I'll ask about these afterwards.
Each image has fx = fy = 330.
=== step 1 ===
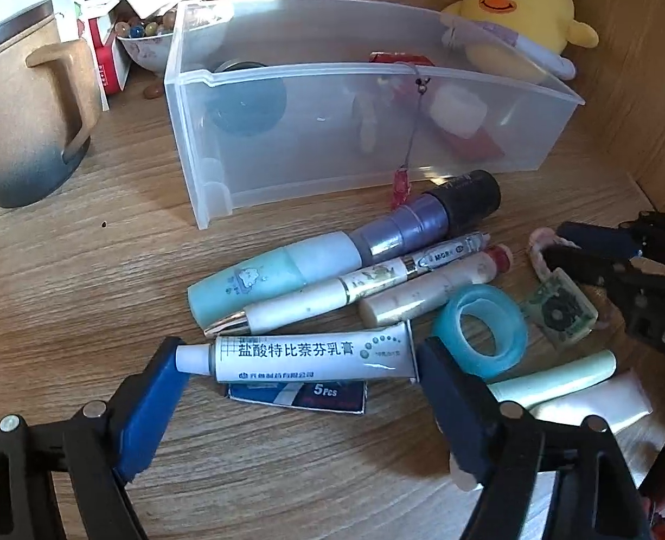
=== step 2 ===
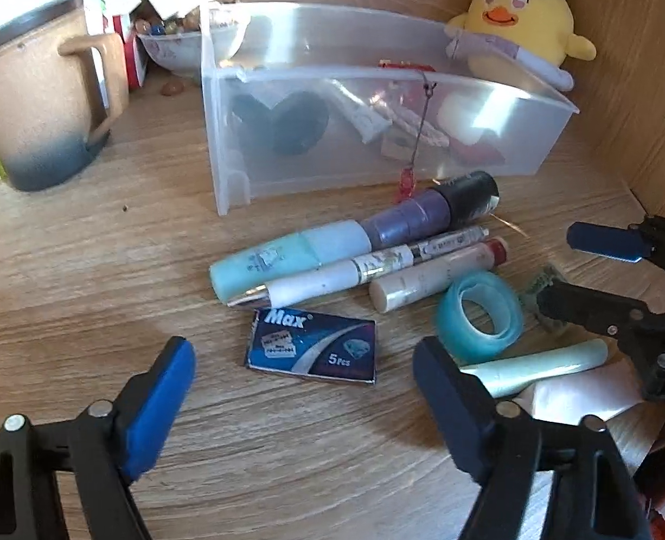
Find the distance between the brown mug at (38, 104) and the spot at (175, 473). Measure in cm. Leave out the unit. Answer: 19.1
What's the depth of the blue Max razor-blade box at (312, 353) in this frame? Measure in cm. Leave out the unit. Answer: 12.1
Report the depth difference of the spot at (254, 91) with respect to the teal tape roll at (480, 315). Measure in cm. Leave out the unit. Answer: -3.4
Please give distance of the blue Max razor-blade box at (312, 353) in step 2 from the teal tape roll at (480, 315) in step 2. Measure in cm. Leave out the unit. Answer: 8.3
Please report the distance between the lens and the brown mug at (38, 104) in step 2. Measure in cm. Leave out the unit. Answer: 10.8
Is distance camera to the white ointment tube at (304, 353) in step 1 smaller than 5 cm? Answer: No
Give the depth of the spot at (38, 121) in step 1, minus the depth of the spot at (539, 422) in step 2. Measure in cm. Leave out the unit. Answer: 4.3
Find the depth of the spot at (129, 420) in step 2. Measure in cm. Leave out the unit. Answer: 6.3
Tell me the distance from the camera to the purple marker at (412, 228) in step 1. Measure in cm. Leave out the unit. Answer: 14.3
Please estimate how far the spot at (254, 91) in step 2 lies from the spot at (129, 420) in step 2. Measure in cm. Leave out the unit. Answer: 11.9
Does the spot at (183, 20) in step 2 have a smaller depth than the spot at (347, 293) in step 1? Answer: No
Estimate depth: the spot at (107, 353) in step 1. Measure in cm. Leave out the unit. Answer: 11.0
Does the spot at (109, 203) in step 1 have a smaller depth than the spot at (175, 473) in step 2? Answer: No
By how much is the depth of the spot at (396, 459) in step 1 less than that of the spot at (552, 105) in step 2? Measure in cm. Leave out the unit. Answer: 6.4
